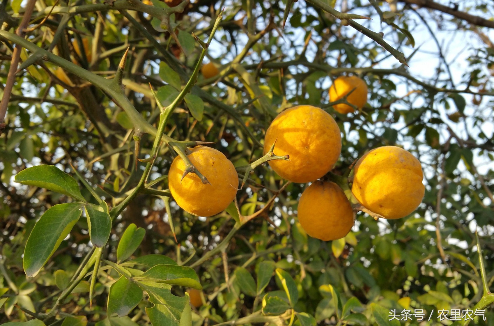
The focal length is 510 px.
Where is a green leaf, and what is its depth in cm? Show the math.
Position in the image: (49, 235)
Edge pixels: (24, 270), (71, 203)
Apparent size = sqrt((71 - 24)**2 + (270 - 203)**2) = 82 px
Actual size ~ 3.9 cm
Distance from the camera = focal length * actual size / apparent size = 510 * 3.9 / 82 = 24.3 cm
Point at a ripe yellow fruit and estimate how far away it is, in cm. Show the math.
Position in the image: (304, 143)
Edge pixels: (297, 181), (309, 105)
Apparent size = sqrt((309 - 297)**2 + (181 - 105)**2) = 77 px
Actual size ~ 4.5 cm
Distance from the camera = focal length * actual size / apparent size = 510 * 4.5 / 77 = 29.8 cm
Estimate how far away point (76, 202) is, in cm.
25.6
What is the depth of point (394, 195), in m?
0.288
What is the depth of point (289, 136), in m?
0.294
